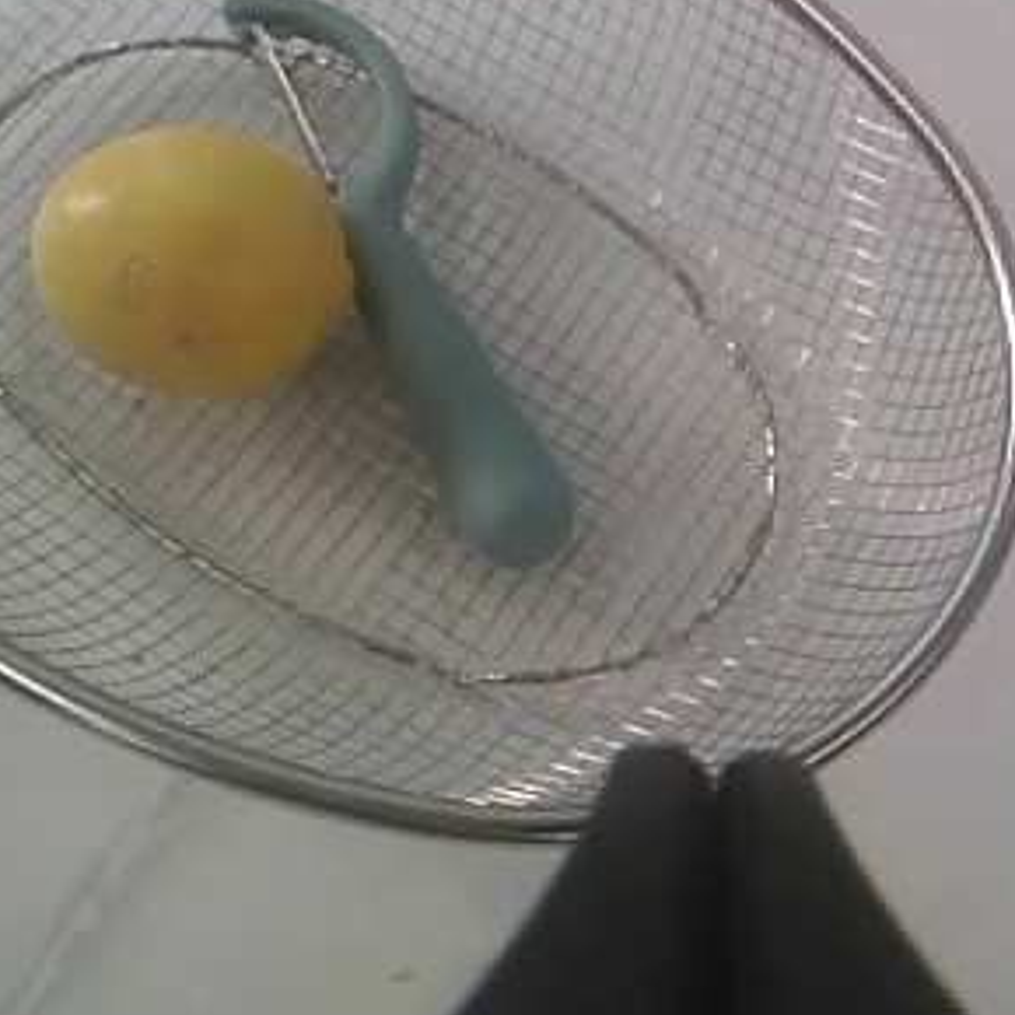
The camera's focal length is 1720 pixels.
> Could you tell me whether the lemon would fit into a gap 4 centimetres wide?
no
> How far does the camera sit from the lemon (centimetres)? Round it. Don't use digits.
thirty-five centimetres
